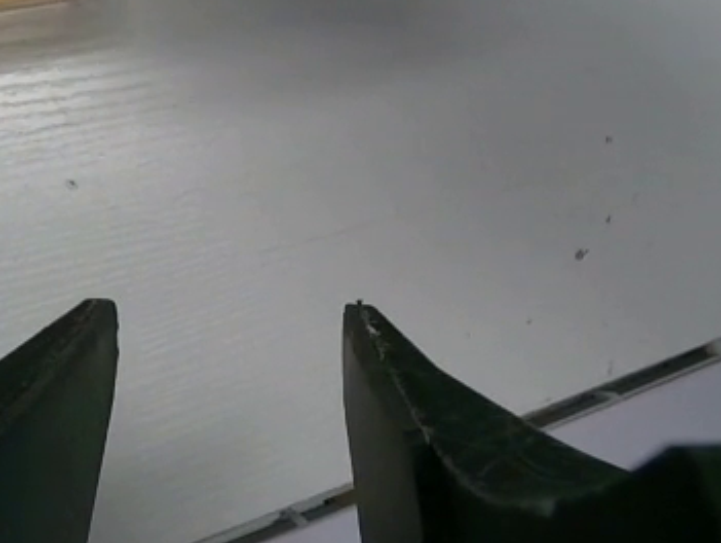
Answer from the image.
depth to the bench near x=436, y=182: 328 mm
the surface at x=366, y=254 distance from viewpoint: 315 mm
the surface at x=567, y=439 depth from viewpoint: 353 mm
d_depth(the surface at x=715, y=126, the surface at x=214, y=206): 106 mm
dist the surface at x=46, y=268 to the bench near x=436, y=182: 155 mm
